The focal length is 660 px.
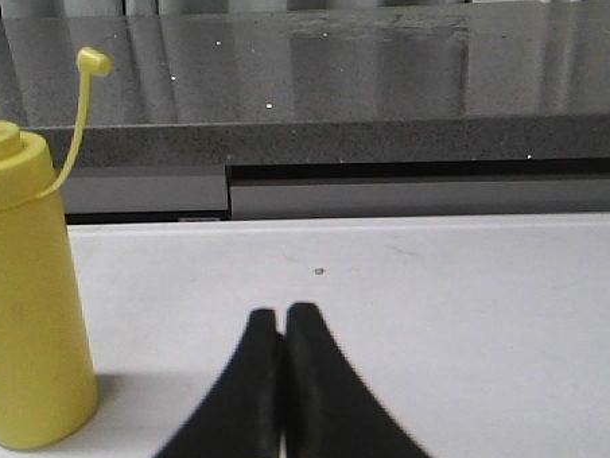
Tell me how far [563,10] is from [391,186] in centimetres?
58.0

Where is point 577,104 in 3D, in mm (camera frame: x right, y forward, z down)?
(235, 579, -108)

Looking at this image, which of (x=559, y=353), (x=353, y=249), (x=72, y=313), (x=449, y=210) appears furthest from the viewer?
(x=449, y=210)

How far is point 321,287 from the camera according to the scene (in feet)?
1.669

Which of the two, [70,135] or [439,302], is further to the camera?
[70,135]

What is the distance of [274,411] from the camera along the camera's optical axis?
8.3 cm

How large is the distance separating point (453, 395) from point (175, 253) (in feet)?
0.866

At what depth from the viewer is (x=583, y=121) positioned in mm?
555

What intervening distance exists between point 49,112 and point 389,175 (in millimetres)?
323

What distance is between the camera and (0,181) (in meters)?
0.307

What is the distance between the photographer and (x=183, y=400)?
40.4cm

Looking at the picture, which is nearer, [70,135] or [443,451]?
[443,451]

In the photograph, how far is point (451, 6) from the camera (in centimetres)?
107.5

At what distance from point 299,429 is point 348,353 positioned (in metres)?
0.357

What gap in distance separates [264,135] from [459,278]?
0.199 metres

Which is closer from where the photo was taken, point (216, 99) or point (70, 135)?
point (70, 135)

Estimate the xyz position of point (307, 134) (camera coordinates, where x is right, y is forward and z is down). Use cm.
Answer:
(0.2, 56.5, -8.2)

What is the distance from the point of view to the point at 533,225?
58.3 centimetres

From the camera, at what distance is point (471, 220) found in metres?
0.597

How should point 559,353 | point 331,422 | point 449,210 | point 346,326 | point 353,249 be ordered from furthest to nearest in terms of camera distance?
point 449,210 → point 353,249 → point 346,326 → point 559,353 → point 331,422

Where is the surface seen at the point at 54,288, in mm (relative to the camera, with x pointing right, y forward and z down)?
(-129, 341, 31)

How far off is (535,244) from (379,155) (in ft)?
0.480

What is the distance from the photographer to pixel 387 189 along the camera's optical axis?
60.5 centimetres
